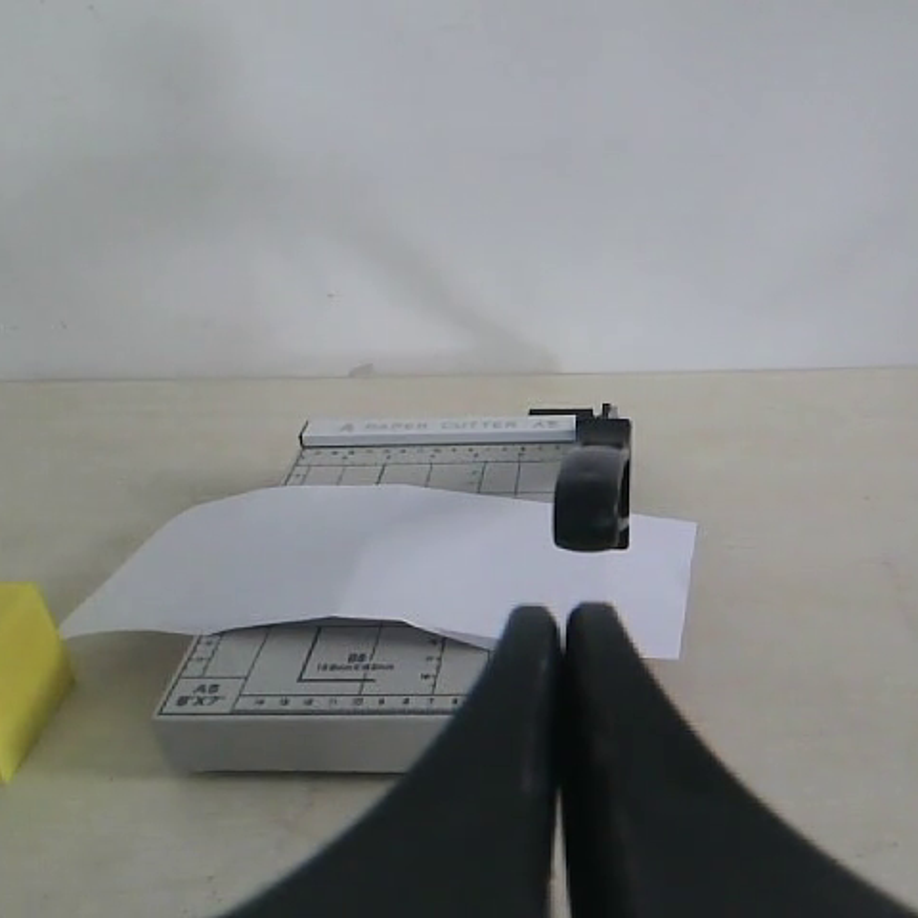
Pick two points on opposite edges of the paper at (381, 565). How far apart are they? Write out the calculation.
Physical span ≈ 27.9 cm
Edge pixels: (133, 557), (689, 577)
Span in the image = √((689 - 133)² + (577 - 557)²) = 556 px
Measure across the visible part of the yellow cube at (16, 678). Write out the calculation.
Physical span ≈ 8.1 cm
Edge pixels: (16, 584), (16, 769)
Span in the image = 769 - 584 = 185 px
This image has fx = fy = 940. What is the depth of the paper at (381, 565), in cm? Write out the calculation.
Distance = focal length × physical span / span in the image = 940 × 27.9 / 556 = 47.2 cm
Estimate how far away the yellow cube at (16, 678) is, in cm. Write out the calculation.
Distance = focal length × physical span / span in the image = 940 × 8.1 / 185 = 41.2 cm
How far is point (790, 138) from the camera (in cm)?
60.6
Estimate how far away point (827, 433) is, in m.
0.62
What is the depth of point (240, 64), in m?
0.61
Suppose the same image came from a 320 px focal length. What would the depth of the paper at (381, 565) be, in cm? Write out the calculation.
Distance = focal length × physical span / span in the image = 320 × 27.9 / 556 = 16.1 cm
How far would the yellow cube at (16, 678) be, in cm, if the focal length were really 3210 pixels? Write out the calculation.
Distance = focal length × physical span / span in the image = 3210 × 8.1 / 185 = 140.5 cm
